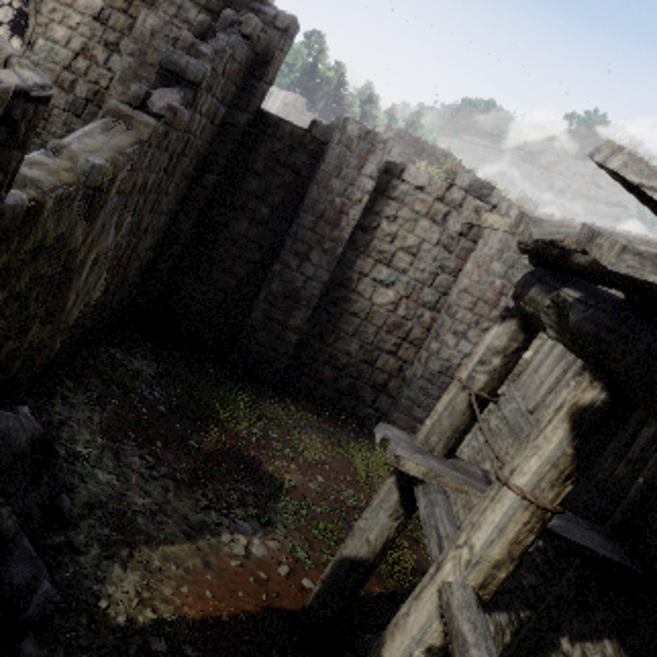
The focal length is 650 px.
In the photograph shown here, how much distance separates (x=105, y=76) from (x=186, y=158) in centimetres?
338

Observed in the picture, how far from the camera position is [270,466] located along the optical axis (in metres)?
11.8

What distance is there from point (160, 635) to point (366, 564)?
7.79ft

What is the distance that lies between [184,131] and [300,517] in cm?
668

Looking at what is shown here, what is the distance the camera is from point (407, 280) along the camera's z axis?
1613 centimetres

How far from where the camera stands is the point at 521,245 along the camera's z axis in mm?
7213

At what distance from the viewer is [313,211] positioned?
14.8 metres

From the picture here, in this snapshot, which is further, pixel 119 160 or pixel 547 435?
pixel 119 160

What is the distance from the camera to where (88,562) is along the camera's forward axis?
23.7 ft

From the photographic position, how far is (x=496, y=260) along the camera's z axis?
1590 centimetres

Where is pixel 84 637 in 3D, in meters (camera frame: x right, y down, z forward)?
(-2.33, 2.86, 6.32)

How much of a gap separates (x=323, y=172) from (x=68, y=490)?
357 inches

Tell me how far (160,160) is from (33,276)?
11.8 ft

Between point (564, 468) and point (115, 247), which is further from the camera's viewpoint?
point (115, 247)

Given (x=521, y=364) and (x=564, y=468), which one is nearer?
(x=564, y=468)

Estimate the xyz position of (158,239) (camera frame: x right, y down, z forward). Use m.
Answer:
(-3.57, -1.88, 13.14)

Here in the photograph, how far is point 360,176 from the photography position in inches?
578

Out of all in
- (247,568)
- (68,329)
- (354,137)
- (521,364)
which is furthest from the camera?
(354,137)

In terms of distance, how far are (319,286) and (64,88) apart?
24.2 ft

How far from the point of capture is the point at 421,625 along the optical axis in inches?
214

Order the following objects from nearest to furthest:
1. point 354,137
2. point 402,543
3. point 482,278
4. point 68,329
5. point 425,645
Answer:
point 425,645, point 68,329, point 402,543, point 354,137, point 482,278

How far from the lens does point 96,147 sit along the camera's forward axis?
8.49 metres

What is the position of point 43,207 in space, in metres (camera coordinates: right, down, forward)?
(-3.30, -1.40, 7.03)
